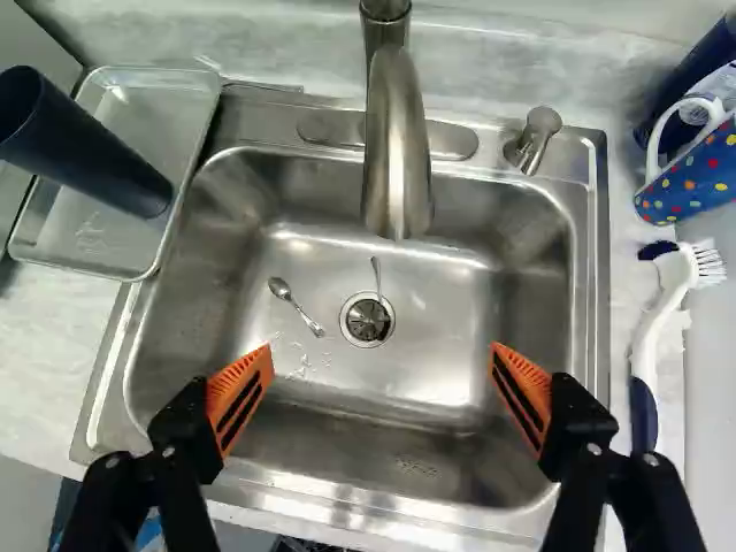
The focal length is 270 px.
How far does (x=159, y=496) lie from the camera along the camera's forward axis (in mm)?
89

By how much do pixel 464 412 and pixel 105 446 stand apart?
501 millimetres

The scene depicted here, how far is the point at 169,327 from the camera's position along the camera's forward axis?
398 millimetres

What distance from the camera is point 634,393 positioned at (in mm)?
311

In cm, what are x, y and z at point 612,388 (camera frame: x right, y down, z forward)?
(27.3, 11.8, 31.7)

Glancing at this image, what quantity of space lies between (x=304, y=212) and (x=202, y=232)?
181 mm

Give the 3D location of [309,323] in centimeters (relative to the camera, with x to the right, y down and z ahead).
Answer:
(-14.0, 7.5, 56.4)

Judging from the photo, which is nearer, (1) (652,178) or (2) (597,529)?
(2) (597,529)

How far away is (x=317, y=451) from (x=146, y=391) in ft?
0.784

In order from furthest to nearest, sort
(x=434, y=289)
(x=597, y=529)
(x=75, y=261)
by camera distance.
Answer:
(x=434, y=289) → (x=75, y=261) → (x=597, y=529)

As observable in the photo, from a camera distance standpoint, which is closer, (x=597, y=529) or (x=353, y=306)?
(x=597, y=529)

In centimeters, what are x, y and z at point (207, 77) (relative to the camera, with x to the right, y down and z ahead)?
(-25.3, -31.0, 40.0)

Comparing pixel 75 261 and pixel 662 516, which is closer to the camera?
pixel 662 516

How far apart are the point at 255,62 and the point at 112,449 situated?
1.820 ft

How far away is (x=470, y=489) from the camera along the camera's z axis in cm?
31.9

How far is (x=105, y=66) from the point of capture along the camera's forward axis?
1.352 feet

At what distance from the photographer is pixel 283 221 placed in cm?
56.6

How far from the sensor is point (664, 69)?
31.8 centimetres

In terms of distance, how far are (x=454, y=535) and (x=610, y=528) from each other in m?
0.171

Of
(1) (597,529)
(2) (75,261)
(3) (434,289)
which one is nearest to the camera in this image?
(1) (597,529)

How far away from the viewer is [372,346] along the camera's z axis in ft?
1.798

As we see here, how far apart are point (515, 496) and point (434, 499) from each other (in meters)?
0.092

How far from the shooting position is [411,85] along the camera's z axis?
16.9 centimetres
